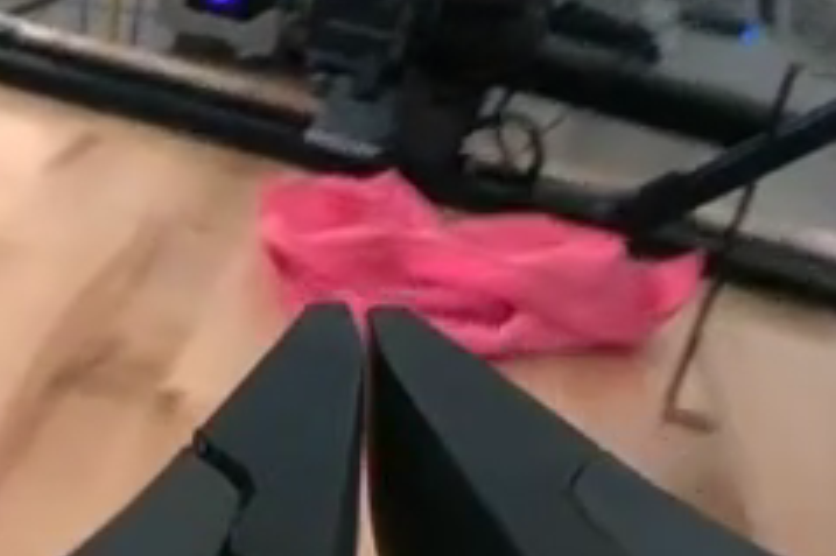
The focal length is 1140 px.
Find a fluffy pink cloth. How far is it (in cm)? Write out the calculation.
Position in the image: (522, 281)
Opposite edges: (262, 219), (661, 322)
Size in the image = sqrt((661 - 262)**2 + (322 - 219)**2) = 412 px
Real size ~ 21.8 cm
Distance from the camera = focal length * real size / size in the image = 1140 * 21.8 / 412 = 60.3 cm
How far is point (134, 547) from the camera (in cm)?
6.2
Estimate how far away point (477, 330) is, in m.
0.534
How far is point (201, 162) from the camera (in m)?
0.708
